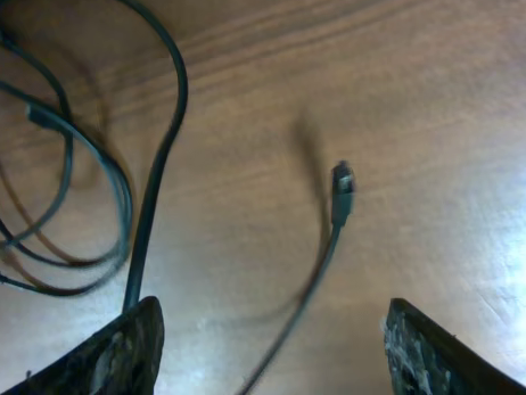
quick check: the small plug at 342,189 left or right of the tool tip right
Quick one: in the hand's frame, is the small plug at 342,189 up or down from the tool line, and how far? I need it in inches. down by 1.3 inches
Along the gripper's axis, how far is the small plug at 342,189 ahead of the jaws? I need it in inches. 6.1 inches
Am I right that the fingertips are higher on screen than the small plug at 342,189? no
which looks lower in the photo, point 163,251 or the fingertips the fingertips
